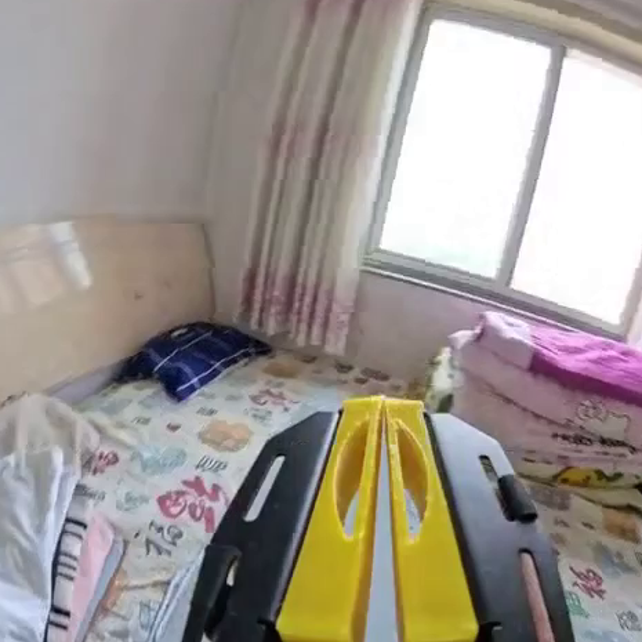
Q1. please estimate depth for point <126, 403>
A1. 1.53 m

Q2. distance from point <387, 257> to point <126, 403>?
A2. 1.60 m

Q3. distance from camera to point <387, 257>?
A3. 2.29 m

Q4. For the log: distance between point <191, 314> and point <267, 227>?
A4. 0.67 m

